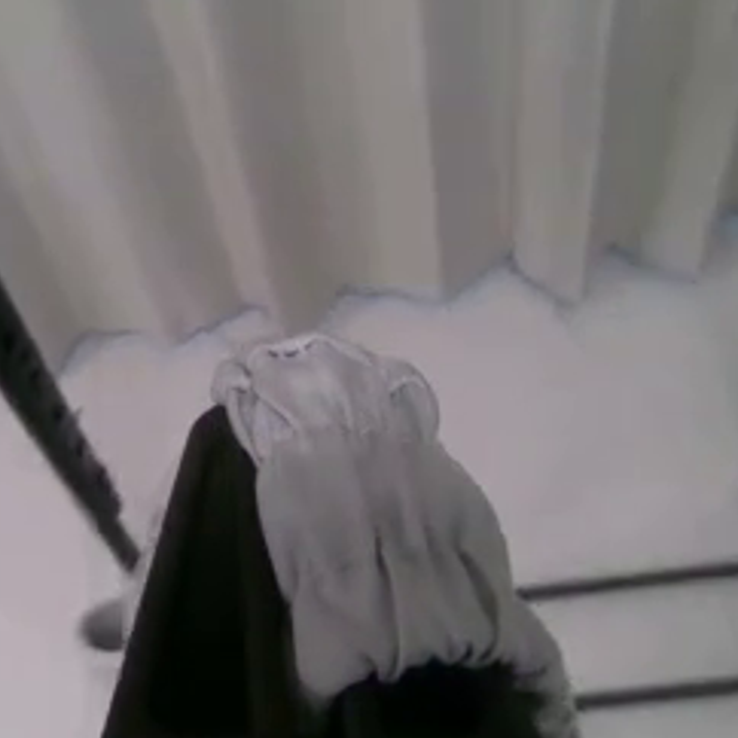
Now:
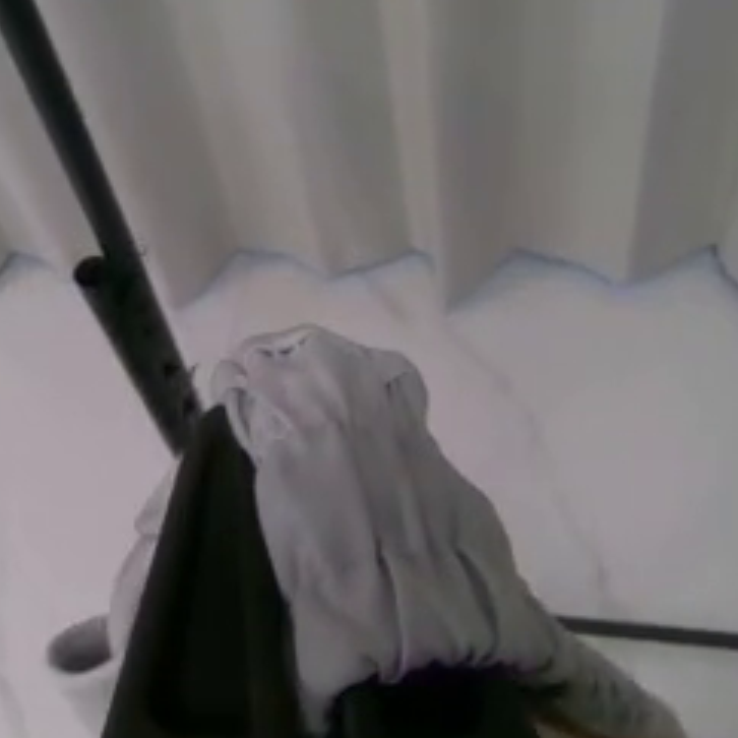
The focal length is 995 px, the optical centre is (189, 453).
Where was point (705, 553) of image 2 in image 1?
[560, 515]
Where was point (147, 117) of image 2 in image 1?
out of view
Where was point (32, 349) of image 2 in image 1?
out of view
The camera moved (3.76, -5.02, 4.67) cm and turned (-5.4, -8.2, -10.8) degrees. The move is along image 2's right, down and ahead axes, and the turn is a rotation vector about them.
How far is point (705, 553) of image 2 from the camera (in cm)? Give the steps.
In image 1: (560, 515)
Lens distortion: small
Corrected for the turn = (560, 515) rotated by (5.4, 8.2, 10.8) degrees = (719, 509)
Shift in y = 509 - 553 = -44 px
Pixels from centre = 509 - 453 = 56 px
Depth = (focal length * move down - pixels from centre * move ahead) / shift = (995 * (-5.02) - 56 * 4.67) / (-44) = (-4994.9 - 261.52) / (-44) = -5256.42 / (-44) = 119.5 cm
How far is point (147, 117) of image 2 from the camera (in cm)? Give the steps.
In image 1: out of view, so can't triangulate
Depth by eye: about 127.7 cm
